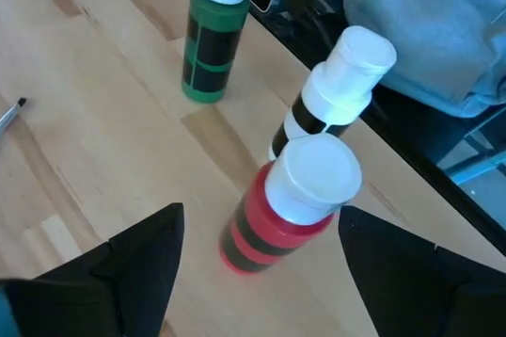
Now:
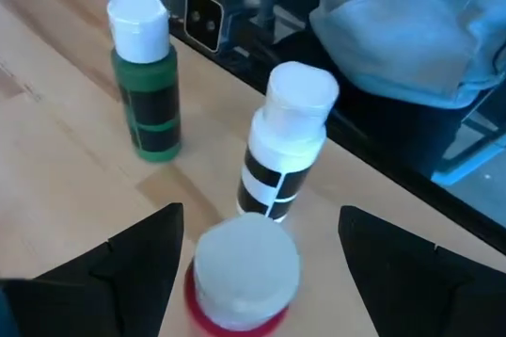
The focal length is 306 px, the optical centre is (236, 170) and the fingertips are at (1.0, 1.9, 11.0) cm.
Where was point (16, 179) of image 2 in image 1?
[73, 92]
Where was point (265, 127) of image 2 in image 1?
[324, 79]
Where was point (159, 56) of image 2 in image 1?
[233, 1]
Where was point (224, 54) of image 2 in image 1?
[271, 16]
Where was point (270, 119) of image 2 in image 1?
[331, 71]
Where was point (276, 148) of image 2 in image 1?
[328, 98]
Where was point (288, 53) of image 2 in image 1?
[329, 26]
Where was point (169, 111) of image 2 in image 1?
[227, 55]
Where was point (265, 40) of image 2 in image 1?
[314, 9]
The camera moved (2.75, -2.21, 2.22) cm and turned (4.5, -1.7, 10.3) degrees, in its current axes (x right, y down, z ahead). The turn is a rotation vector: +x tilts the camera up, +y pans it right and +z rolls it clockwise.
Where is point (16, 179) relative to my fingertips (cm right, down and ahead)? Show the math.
In image 1: (73, 92)
Lens distortion: small
Corrected for the turn = (73, 92) rotated by (-4.5, 1.7, -10.3) degrees = (78, 147)
Parallax in x = 78 - 16 = 62 px
Pixels from centre = 78 - 236 = -158 px
Depth = (focal length * move right - pixels from centre * move ahead) / parallax = (306 * 2.75 - (-158) * 2.22) / 62 = (841.5 - (-350.76)) / 62 = 1192.26 / 62 = 19.2 cm
Right of the camera ~ -14.0 cm
Down from the camera ~ 0.5 cm
Offset = (right, down, depth) - fingertips = (-14.0, 0.5, 19.2) - (1.0, 1.9, 11.0) = (-15.0, -1.4, 8.2) cm
Between the fingers? no
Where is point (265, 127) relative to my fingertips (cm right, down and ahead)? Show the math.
In image 1: (324, 79)
Lens distortion: small
Corrected for the turn = (324, 79) rotated by (-4.5, 1.7, -10.3) degrees = (316, 89)
Parallax in x = 316 - 265 = 51 px
Pixels from centre = 316 - 236 = 80 px
Depth = (focal length * move right - pixels from centre * move ahead) / parallax = (306 * 2.75 - 80 * 2.22) / 51 = (841.5 - 177.6) / 51 = 663.9 / 51 = 13.0 cm
Right of the camera = (x - centre x) * depth / focal length = (265 - 236) * 13.0 / 306 = 1.2 cm
Down from the camera = (y - centre y) * depth / focal length = (127 - 170) * 13.0 / 306 = -1.8 cm
Offset = (right, down, depth) - fingertips = (1.2, -1.8, 13.0) - (1.0, 1.9, 11.0) = (0.2, -3.7, 2.0) cm
Between the fingers? no
